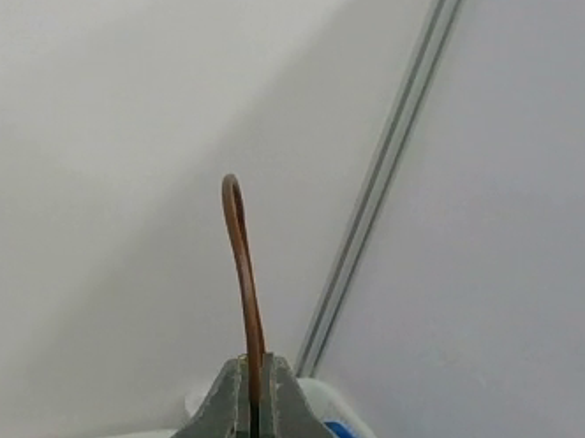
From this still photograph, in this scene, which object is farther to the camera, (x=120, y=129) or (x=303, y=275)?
(x=303, y=275)

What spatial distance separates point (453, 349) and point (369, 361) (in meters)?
0.154

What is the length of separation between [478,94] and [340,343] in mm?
424

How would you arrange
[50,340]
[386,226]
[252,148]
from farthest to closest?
[386,226]
[252,148]
[50,340]

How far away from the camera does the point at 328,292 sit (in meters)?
1.057

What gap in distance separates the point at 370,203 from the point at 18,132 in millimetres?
518

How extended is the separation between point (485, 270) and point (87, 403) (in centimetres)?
53.8

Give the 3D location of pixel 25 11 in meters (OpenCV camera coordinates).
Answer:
(-0.233, -0.181, 0.610)

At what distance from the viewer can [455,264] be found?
0.923 m

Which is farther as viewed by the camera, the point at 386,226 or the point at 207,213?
the point at 386,226

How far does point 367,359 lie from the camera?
1.032m

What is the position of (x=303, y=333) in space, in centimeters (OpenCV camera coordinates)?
(1.7, 18.0, 107.6)

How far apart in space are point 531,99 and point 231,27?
1.201 ft

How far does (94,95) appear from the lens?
2.249ft

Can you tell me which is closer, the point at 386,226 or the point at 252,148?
the point at 252,148

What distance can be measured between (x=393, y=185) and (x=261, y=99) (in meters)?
0.271

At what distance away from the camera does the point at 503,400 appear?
2.839 feet

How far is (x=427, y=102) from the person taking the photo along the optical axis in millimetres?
958

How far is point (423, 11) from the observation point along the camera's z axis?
922 mm

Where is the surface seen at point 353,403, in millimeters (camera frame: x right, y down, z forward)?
(94, 287, 1053)

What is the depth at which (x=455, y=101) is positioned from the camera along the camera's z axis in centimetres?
92.4

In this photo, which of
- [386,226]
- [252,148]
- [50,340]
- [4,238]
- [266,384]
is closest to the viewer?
[266,384]

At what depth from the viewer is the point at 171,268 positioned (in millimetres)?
847
